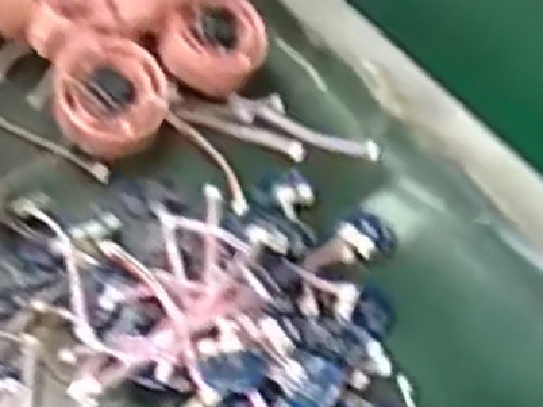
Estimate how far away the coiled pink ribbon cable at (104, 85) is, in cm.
54.2
